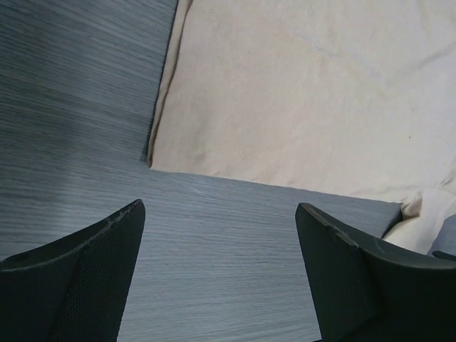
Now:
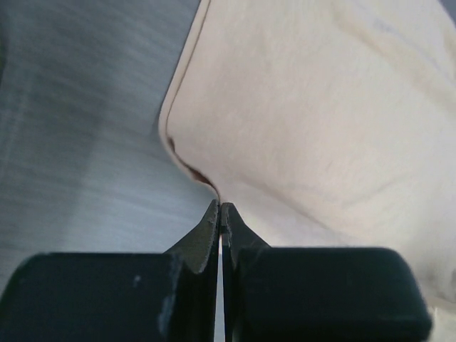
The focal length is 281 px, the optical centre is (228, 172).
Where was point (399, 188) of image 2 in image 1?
[416, 106]
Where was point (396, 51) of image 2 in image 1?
out of view
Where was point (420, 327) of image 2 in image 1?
on the gripper
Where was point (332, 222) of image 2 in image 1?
[358, 144]
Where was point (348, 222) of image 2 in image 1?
[373, 144]
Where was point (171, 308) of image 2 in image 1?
on the gripper
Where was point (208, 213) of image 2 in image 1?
on the gripper
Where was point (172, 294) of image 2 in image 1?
on the gripper
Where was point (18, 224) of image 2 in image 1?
out of view
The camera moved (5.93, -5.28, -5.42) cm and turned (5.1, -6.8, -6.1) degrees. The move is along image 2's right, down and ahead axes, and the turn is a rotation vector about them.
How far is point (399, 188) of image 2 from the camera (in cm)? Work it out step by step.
In image 1: (416, 106)
Lens distortion: small
Corrected for the turn = (416, 106) rotated by (-5.1, 6.8, 6.1) degrees = (471, 151)
Disparity in x = 471 - 399 = 72 px
Pixels from centre = 471 - 228 = 243 px
Depth = (focal length * move right - pixels from centre * move ahead) / disparity = (281 * 5.93 - 243 * (-5.42)) / 72 = (1666.33 - (-1317.06)) / 72 = 2983.39 / 72 = 41.4 cm
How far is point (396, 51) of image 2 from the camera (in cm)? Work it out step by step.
In image 1: out of view, so can't triangulate
Estimated depth: about 35.6 cm
